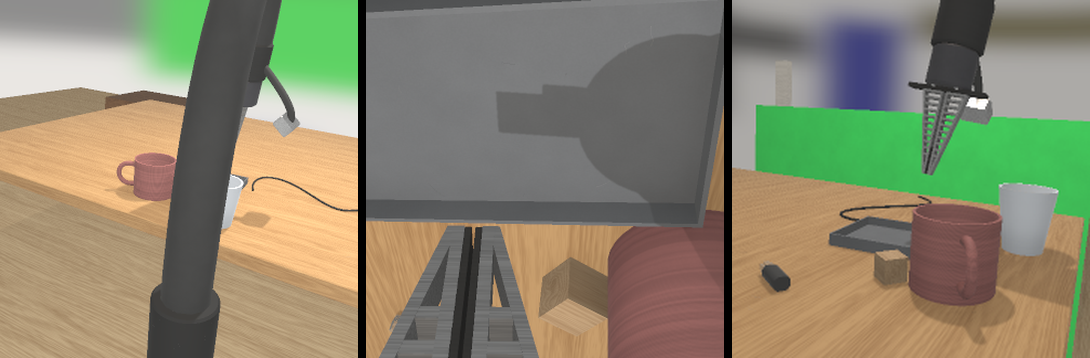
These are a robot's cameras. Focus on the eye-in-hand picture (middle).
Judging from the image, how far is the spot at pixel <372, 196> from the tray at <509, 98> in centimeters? I'd say 9.8 centimetres.
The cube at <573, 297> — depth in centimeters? I'd estimate 27.3 centimetres.
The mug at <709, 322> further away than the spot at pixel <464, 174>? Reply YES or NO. NO
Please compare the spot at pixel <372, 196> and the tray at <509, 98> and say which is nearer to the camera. Closer: the tray at <509, 98>
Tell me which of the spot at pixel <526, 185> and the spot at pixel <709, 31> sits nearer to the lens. The spot at pixel <709, 31> is closer.
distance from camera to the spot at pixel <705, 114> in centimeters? It's roughly 21.1 centimetres from the lens.
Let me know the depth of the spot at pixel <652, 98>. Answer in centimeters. Roughly 20.7 centimetres from the viewpoint.
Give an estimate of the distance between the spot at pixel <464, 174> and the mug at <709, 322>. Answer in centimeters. They're about 12.1 centimetres apart.
